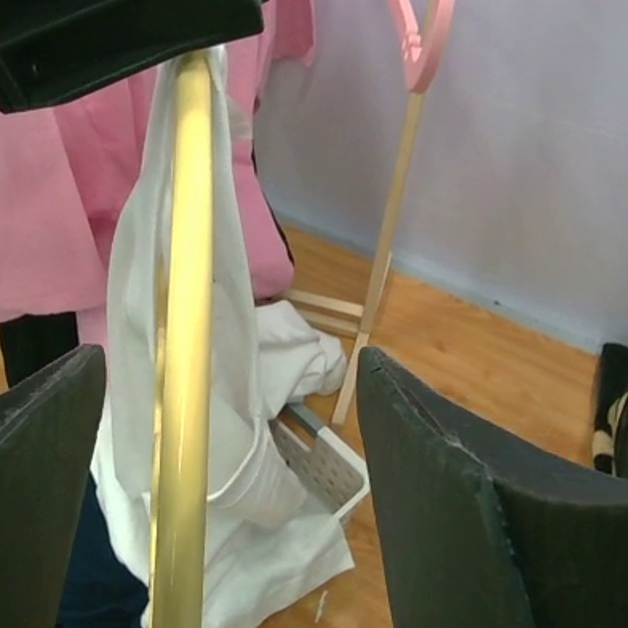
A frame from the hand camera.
tool tip to the pink shirt near <63, 162> along axis (cm) = 21.1
the pink shirt near <63, 162> left/right from fingers (cm; count right as positive) = -10.8
